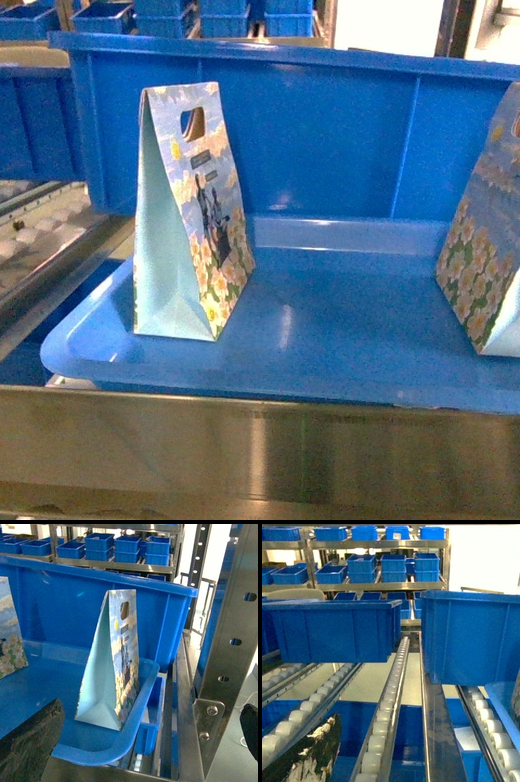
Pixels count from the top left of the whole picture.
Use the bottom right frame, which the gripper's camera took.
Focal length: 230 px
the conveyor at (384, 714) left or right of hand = left
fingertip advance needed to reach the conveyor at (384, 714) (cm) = 22.5
